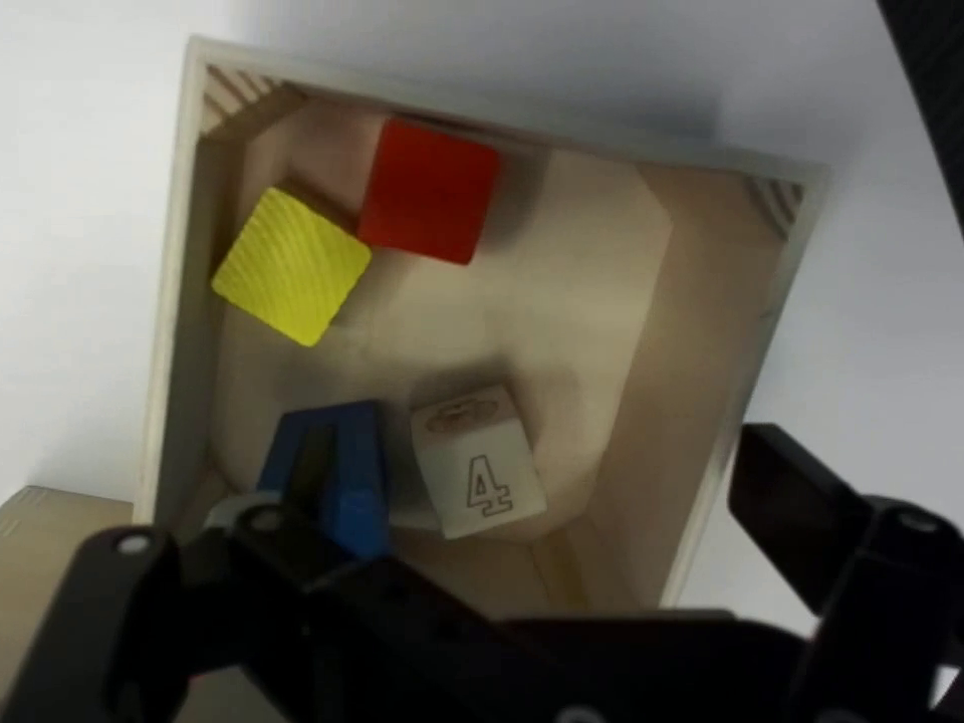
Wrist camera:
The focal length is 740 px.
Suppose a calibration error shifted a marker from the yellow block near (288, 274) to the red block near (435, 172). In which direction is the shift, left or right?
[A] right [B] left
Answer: A
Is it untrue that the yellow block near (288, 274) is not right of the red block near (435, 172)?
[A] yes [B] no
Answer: B
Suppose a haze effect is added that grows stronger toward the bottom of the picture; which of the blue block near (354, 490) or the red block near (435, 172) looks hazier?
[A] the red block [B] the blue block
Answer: B
